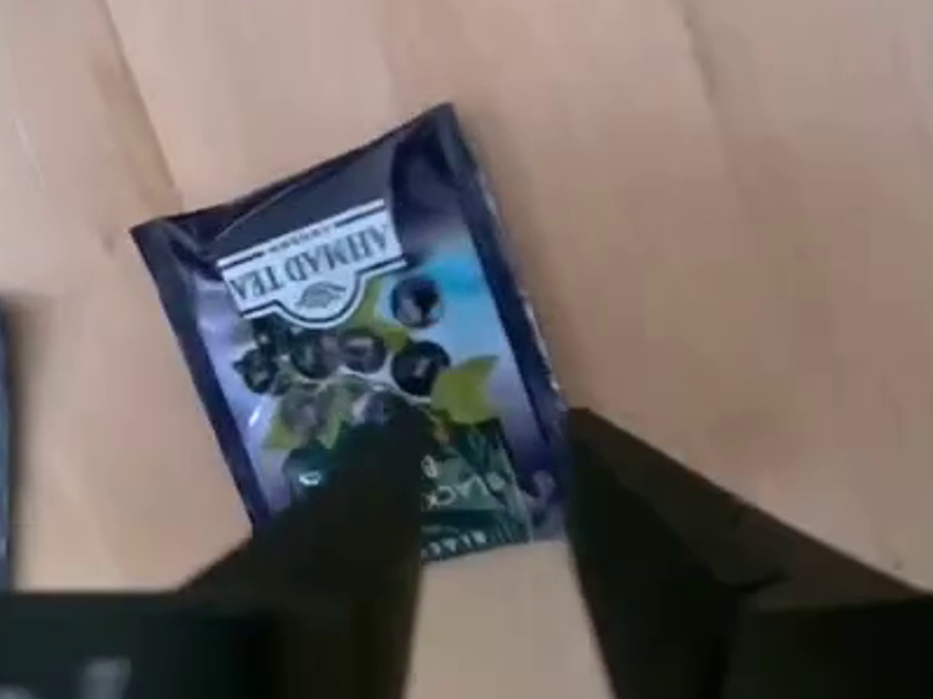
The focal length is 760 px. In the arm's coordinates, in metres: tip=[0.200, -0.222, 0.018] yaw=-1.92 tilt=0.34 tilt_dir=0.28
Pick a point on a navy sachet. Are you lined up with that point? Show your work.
Navy sachet: pixel (354, 344)
Going straight down, the gripper lands at: (512, 416)
Error right in the image ≈ -0.028 m
Error up in the image ≈ 0.012 m
Image right, in the arm's axes = (cos(yaw), sin(yaw)) = (cos(-1.92), sin(-1.92)) = (-0.342, -0.940)
Image up, in the arm's axes = (-sin(yaw), cos(yaw)) = (0.940, -0.342)
Move = error right * image right + error up * image up = -0.028 * (-0.342, -0.940) + 0.012 * (0.940, -0.342) = (0.021, 0.022) m
Goal = tip + move = (0.200, -0.222) + (0.021, 0.022) = (0.221, -0.200) m
Length of the move = sqrt(0.021^2 + 0.022^2) = 0.030 m
Lined up (within 0.02 m)? 0.030 >= 0.02, so no
